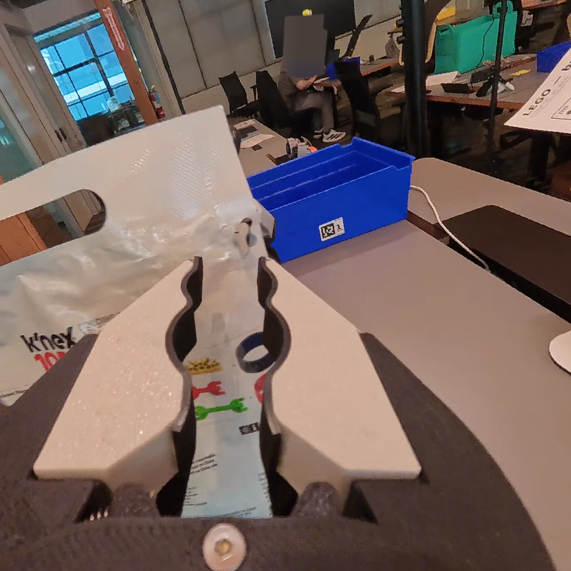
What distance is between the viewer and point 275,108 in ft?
14.553

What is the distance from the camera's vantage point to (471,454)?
7.1 cm

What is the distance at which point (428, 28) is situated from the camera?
278.6 centimetres

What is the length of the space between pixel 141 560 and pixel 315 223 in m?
0.581

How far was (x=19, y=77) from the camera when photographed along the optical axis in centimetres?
408.1

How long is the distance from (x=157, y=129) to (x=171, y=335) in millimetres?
104

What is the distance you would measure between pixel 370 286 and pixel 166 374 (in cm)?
47.1

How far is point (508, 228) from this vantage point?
567mm

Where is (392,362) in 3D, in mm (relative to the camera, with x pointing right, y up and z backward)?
(24, -18, -91)

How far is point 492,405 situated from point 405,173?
37.7 centimetres

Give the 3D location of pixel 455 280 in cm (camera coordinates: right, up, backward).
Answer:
(20.8, 0.6, -50.1)

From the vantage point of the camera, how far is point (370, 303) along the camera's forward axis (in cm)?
50.0

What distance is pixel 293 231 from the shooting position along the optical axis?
0.601 m

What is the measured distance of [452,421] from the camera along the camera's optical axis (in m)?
0.077

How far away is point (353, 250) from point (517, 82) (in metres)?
2.348

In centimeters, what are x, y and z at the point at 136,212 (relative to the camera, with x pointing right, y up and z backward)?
(-6.7, 3.3, -15.6)

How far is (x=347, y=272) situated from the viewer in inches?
22.34
